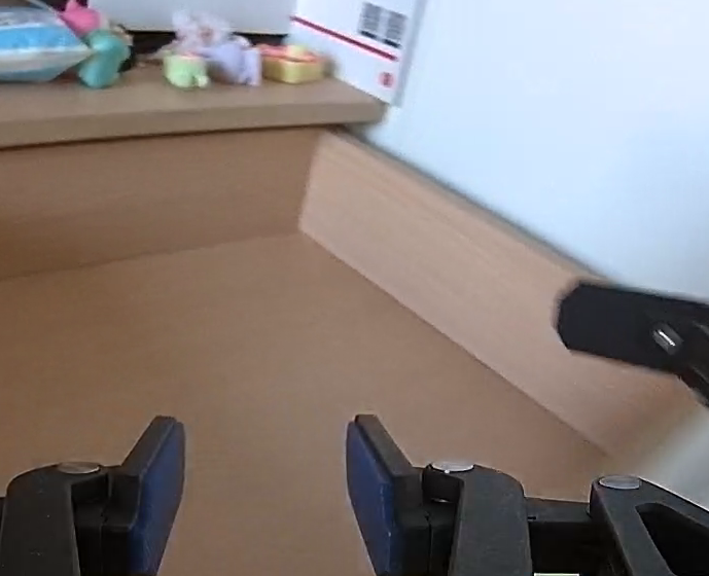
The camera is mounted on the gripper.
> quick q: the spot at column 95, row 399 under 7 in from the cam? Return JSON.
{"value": false}
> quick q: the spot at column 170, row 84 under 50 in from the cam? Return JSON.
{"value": true}
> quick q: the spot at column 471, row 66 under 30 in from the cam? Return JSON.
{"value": true}
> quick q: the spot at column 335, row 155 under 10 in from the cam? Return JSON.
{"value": false}
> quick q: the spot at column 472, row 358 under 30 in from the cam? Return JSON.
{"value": true}
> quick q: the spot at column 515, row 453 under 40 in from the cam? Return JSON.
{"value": true}
